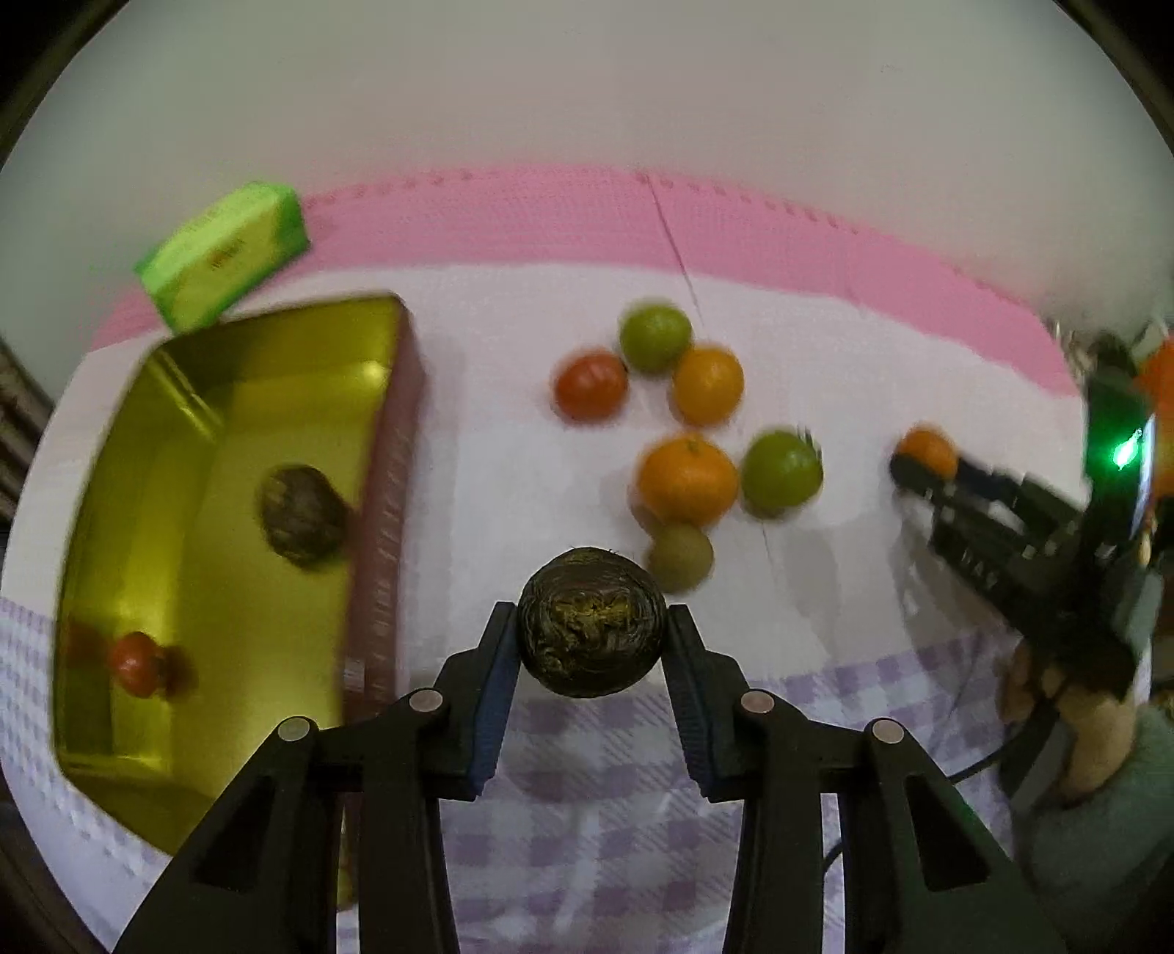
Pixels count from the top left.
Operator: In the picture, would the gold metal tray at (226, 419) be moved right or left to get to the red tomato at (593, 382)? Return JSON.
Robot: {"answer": "right"}
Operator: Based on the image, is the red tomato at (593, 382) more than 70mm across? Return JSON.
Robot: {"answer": false}
